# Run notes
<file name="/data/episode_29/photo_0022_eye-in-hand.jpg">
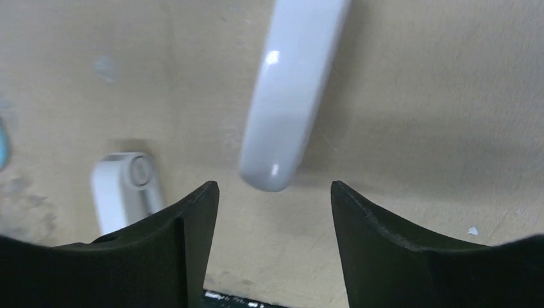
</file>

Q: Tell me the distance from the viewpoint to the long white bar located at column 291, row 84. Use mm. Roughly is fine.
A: about 121 millimeters
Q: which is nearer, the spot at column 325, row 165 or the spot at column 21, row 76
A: the spot at column 325, row 165
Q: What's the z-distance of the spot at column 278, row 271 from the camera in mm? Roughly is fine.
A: about 215 millimeters
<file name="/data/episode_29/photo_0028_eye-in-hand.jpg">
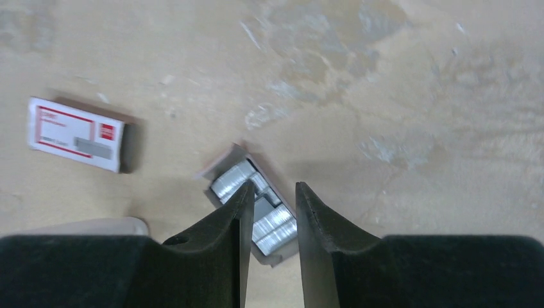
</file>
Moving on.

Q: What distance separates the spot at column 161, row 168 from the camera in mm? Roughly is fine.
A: about 202 millimeters
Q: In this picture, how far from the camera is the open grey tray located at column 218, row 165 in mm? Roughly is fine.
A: about 195 millimeters
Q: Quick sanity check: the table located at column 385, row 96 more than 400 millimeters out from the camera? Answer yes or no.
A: no
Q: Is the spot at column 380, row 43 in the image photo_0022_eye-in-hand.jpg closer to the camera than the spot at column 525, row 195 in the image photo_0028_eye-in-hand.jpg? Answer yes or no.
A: yes
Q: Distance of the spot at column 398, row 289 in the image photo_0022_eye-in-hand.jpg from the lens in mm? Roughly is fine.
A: about 69 millimeters
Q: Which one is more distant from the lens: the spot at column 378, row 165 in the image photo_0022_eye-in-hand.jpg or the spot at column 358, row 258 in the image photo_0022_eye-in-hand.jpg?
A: the spot at column 378, row 165 in the image photo_0022_eye-in-hand.jpg
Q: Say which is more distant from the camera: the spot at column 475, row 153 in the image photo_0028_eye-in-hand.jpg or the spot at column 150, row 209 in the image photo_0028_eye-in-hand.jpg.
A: the spot at column 150, row 209 in the image photo_0028_eye-in-hand.jpg
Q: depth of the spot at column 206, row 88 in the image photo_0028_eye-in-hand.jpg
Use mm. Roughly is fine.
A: about 186 millimeters
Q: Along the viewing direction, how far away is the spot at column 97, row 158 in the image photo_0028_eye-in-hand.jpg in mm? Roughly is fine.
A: about 190 millimeters
